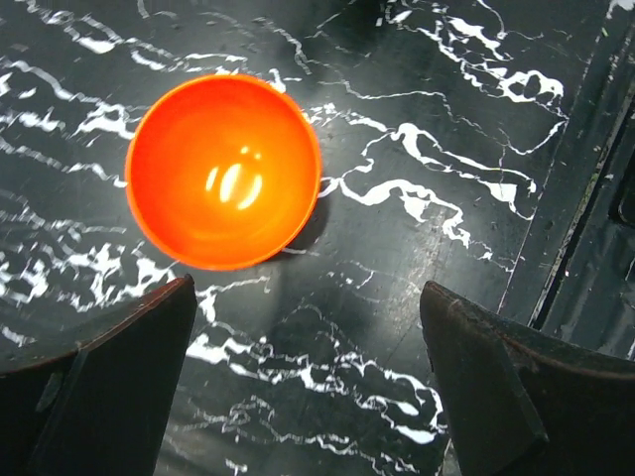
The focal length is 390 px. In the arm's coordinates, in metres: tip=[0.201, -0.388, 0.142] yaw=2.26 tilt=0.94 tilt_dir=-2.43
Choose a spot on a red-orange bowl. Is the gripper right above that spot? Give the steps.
Red-orange bowl: at (223, 161)
Going straight down, the gripper lands at: (313, 279)
Gap right in the picture ≈ -0.059 m
Gap up in the picture ≈ 0.077 m
Picture right, in the arm's axes = (cos(yaw), sin(yaw)) = (cos(2.26), sin(2.26)) = (-0.636, 0.772)
Picture up, in the arm's axes = (-sin(yaw), cos(yaw)) = (-0.772, -0.636)
Move = gap right × picture right + gap up × picture up = -0.059 × (-0.636, 0.772) + 0.077 × (-0.772, -0.636) = (-0.022, -0.095) m
New position = tip + move = (0.201, -0.388) + (-0.022, -0.095) = (0.179, -0.483) m
Length of the move = √((-0.022)² + (-0.095)²) = 0.098 m
Lined up (within 0.02 m)? 0.098 ≥ 0.02, so no
